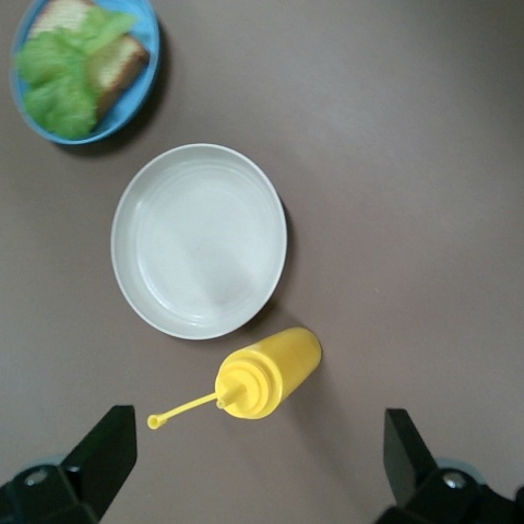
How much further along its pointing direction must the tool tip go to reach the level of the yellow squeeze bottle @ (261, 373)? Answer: 4.3 in
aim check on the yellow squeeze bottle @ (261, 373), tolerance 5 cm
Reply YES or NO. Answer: YES
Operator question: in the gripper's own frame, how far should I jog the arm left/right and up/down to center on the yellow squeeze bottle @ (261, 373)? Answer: 0.3 in left, 1.0 in down
